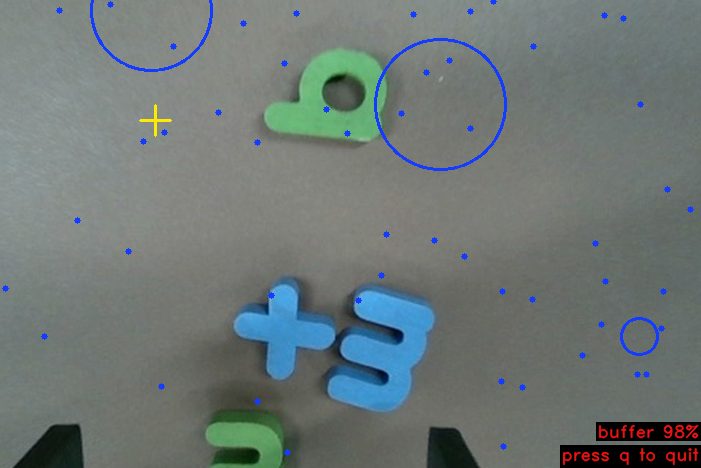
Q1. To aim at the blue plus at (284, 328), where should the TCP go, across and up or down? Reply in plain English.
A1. 1 centimeter to the right and 3 centimeters up to line up with the blue plus at (284, 328).

